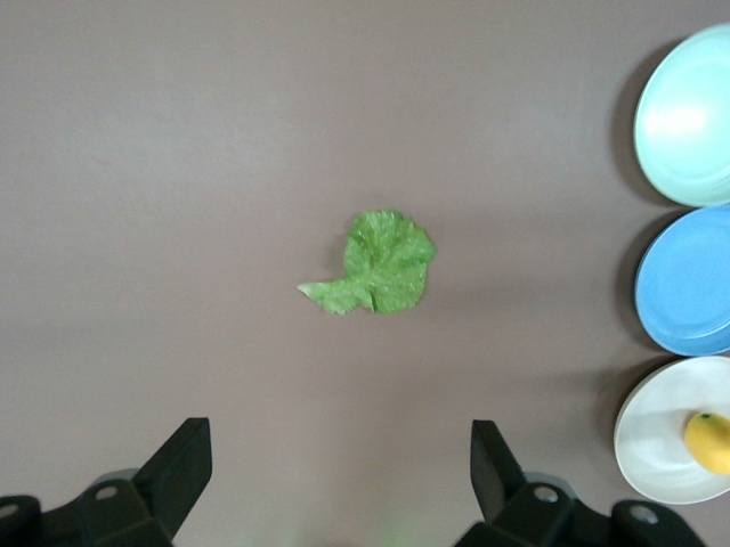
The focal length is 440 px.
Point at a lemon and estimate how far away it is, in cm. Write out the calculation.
Pixel: (708, 430)
Opposite edges: (707, 413), (707, 468)
Size in pixels = 468 - 413 = 55 px
Real size ≈ 7.3 cm
Distance from the camera = focal length × real size / size in pixels = 440 × 7.3 / 55 = 58.4 cm
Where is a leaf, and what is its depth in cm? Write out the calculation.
Pixel: (389, 251)
Opposite edges: (341, 314), (415, 225)
Size in pixels = √((415 - 341)² + (314 - 225)²) = 116 px
Real size ≈ 14.3 cm
Distance from the camera = focal length × real size / size in pixels = 440 × 14.3 / 116 = 54.2 cm
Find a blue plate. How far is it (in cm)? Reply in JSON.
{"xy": [682, 279], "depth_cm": 57.5}
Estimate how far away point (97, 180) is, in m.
0.511
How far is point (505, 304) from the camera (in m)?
0.576
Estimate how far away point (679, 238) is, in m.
0.558
